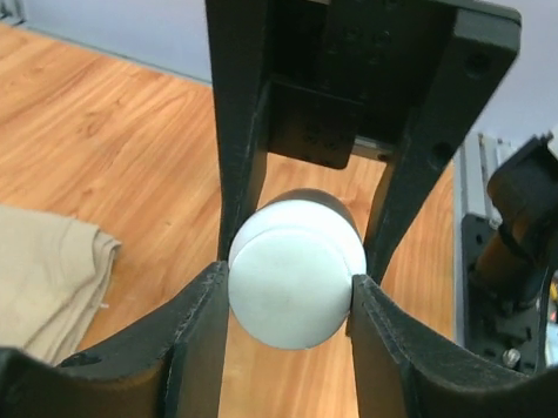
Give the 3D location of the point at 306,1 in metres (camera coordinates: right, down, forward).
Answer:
(0.009, -0.071, 0.159)

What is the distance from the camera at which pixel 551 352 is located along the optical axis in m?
0.398

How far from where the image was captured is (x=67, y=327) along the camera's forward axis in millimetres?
321

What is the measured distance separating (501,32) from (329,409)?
0.914ft

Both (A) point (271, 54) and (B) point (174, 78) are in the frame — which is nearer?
(A) point (271, 54)

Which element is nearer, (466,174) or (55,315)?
(55,315)

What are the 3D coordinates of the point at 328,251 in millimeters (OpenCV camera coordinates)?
(15, 13, 136)

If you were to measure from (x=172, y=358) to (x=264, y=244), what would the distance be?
0.208ft

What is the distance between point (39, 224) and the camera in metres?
0.376

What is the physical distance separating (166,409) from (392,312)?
2.14 inches

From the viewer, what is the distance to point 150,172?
49.3cm

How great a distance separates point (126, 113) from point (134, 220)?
0.189 metres

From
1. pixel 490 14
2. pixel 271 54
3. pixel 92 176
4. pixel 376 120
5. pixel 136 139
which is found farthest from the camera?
pixel 136 139

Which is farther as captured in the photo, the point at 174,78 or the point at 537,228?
the point at 174,78

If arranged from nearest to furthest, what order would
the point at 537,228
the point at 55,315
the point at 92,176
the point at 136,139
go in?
the point at 55,315 → the point at 537,228 → the point at 92,176 → the point at 136,139

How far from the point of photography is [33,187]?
447 millimetres

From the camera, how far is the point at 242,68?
0.158 metres

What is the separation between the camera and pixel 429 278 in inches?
17.46

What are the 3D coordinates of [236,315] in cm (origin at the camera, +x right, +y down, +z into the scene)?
(-1.3, 3.3, 14.4)

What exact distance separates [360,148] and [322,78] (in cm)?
4.7

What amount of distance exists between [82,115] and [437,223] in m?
0.430

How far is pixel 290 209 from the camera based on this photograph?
6.13 inches

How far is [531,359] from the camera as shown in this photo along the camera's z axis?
1.237ft
